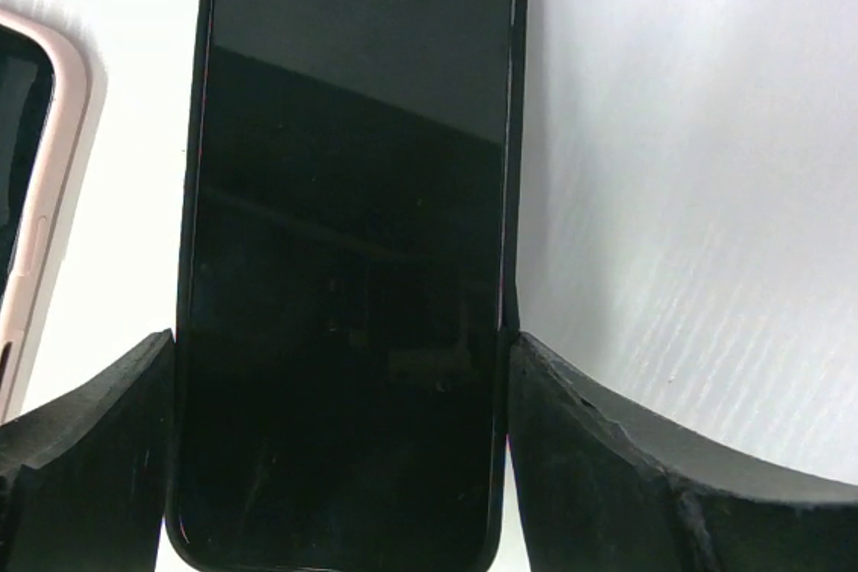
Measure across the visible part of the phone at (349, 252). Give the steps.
True size: about 7.4 cm
Edges: (182, 243), (512, 261)
Apparent size = sqrt((512 - 182)^2 + (261 - 243)^2) = 330 px
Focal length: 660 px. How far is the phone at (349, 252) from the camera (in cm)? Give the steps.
Distance from the camera = focal length * true size / apparent size = 660 * 7.4 / 330 = 14.8 cm
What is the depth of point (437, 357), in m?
0.14
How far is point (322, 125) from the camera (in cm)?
14.6
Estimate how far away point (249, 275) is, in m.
0.15
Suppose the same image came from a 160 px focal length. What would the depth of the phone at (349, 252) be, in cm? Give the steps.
Distance from the camera = focal length * true size / apparent size = 160 * 7.4 / 330 = 3.6 cm
